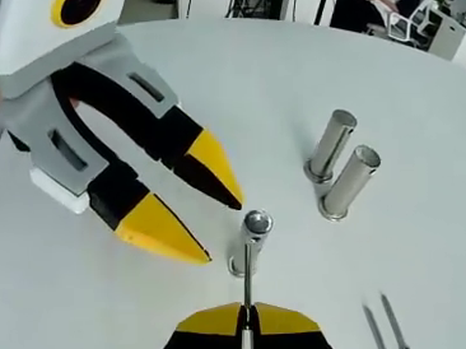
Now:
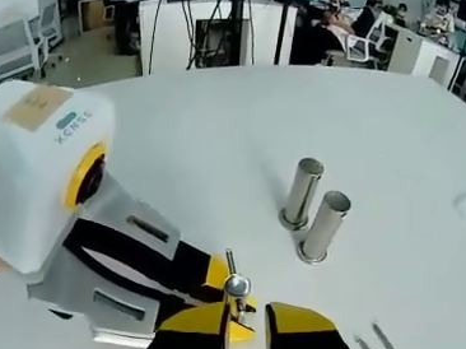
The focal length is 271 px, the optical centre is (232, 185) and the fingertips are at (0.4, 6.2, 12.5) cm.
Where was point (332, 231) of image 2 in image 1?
[357, 189]
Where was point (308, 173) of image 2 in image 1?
[342, 124]
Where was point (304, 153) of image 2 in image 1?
[338, 106]
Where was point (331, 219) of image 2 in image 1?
[358, 176]
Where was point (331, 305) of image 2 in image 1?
[344, 267]
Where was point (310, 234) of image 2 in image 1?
[333, 189]
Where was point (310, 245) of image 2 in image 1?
[331, 200]
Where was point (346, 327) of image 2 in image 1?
[355, 292]
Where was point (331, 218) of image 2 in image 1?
[358, 175]
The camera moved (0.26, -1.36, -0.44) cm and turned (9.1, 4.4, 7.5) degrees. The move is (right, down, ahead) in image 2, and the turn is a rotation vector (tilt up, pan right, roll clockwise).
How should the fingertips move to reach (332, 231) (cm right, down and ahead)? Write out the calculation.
In image 1: (357, 189)
Lens distortion: too large to triangulate
Estimated depth ≈ 17.9 cm
Right of the camera ≈ 7.0 cm
Down from the camera ≈ 3.2 cm
Offset = (right, down, depth) - fingertips = (7.0, 3.2, 17.9) - (0.4, 6.2, 12.5) = (6.6, -3.0, 5.4) cm
Between the fingers? no
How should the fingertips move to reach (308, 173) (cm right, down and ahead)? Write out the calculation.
In image 1: (342, 124)
Lens distortion: too large to triangulate
Estimated depth ≈ 19.1 cm
Right of the camera ≈ 5.5 cm
Down from the camera ≈ -0.9 cm
Offset = (right, down, depth) - fingertips = (5.5, -0.9, 19.1) - (0.4, 6.2, 12.5) = (5.1, -7.1, 6.6) cm
Between the fingers? no
